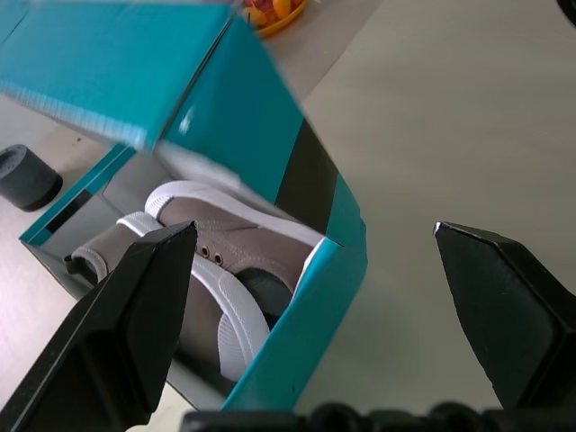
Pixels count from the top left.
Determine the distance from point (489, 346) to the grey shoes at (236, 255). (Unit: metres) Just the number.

0.166

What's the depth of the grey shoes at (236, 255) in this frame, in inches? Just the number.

8.8

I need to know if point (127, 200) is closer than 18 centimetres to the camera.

no

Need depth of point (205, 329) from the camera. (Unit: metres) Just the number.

0.200

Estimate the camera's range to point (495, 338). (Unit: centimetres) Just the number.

7.5

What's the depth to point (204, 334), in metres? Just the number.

0.201

